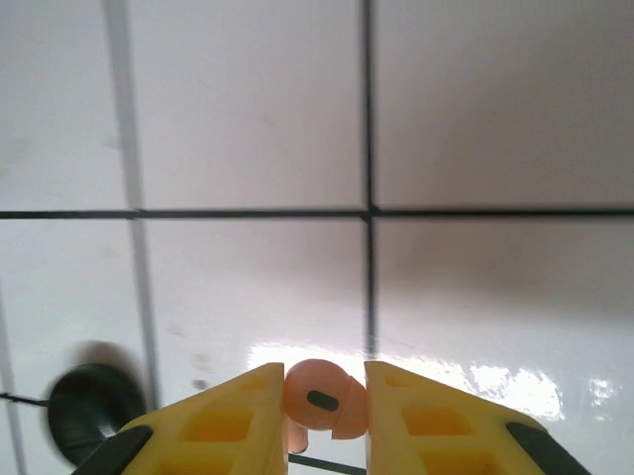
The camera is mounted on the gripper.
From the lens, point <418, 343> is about 0.13 metres away.
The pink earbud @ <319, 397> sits 0.08 metres from the camera.
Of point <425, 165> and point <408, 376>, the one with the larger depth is point <425, 165>.
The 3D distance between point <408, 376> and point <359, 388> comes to 0.01 metres.
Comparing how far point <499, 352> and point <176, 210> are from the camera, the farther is point <176, 210>.
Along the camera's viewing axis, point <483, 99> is 0.12 metres out.
